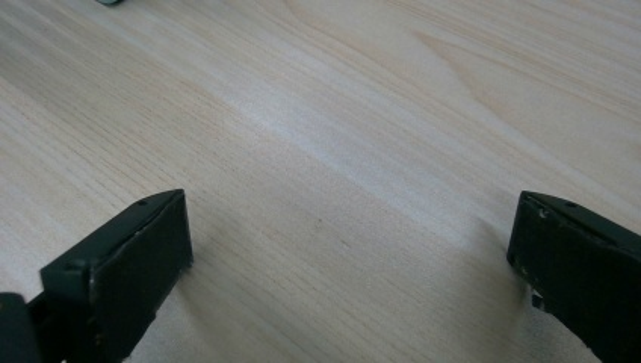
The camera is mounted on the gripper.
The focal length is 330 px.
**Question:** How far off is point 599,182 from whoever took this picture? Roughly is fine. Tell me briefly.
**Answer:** Looks like 0.14 m.

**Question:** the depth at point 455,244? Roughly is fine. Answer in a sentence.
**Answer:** Its depth is about 0.13 m.

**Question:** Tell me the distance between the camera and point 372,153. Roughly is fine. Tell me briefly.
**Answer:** About 0.14 m.

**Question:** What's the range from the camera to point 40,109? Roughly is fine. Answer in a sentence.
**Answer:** The depth is 0.15 m.

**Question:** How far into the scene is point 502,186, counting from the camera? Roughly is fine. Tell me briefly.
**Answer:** About 0.14 m from the camera.

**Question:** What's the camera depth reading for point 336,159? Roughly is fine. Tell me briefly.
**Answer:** Looks like 0.14 m.

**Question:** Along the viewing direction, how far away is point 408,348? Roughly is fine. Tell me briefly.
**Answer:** Maybe 0.11 m.

